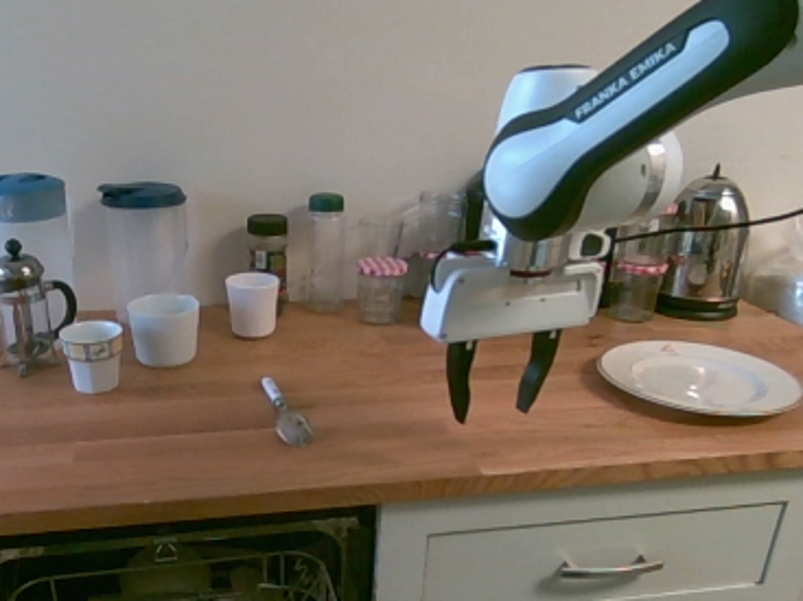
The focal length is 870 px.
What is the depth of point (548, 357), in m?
0.92
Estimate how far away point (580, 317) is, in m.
0.91
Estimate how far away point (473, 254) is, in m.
0.83
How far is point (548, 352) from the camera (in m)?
0.92
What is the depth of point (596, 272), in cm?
87.9
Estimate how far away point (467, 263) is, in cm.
83.6
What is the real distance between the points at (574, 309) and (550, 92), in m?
0.23
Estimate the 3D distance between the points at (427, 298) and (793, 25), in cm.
37.6
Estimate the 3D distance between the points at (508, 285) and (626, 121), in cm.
25.0
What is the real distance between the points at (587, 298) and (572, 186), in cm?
26.3
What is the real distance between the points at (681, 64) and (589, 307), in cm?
34.9
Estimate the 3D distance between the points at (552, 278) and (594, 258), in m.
0.04
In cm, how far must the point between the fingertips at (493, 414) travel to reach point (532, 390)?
4.9
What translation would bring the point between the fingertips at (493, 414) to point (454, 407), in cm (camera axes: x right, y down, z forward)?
-4.6, -0.7, -1.9
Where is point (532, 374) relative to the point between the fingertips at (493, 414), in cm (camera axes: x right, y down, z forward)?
4.1, -4.2, -0.6
